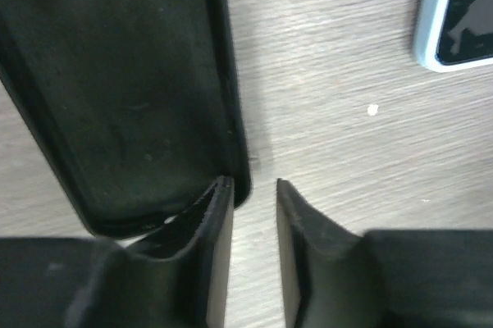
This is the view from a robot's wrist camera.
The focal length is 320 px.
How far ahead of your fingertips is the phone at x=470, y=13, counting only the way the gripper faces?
~50 mm
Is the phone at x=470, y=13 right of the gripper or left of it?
Right
